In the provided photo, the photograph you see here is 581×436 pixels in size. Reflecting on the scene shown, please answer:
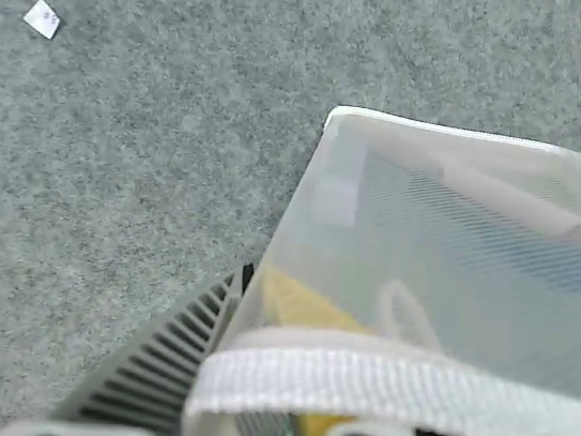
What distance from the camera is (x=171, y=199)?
9.50 inches

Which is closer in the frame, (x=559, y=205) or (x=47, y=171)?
(x=559, y=205)

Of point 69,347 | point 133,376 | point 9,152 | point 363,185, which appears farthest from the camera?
point 69,347

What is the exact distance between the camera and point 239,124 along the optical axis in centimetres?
23.6

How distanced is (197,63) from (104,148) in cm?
6.0

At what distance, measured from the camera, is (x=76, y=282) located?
245 mm

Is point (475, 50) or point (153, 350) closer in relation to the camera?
point (153, 350)

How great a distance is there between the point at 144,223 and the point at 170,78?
0.07 m

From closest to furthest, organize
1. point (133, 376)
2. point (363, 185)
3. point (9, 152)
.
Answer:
point (133, 376)
point (363, 185)
point (9, 152)

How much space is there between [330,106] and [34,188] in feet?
0.49

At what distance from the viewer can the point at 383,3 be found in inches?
9.03

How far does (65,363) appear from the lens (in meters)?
0.26

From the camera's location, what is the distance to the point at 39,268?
240 mm

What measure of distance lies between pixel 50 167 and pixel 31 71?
0.04m

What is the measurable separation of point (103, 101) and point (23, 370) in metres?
0.14

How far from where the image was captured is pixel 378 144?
18.5 cm

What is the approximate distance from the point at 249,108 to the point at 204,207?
0.177 feet

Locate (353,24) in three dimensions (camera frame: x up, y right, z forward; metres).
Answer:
(0.092, 0.030, 0.230)

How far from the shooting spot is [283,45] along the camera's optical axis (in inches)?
9.01

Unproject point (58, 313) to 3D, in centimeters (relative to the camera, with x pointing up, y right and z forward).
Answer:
(-4.8, -11.8, 24.7)

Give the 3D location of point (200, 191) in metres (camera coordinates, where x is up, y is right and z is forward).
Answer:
(0.013, -0.045, 0.242)

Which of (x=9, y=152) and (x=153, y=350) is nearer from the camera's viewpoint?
(x=153, y=350)

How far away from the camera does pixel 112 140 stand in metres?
0.23
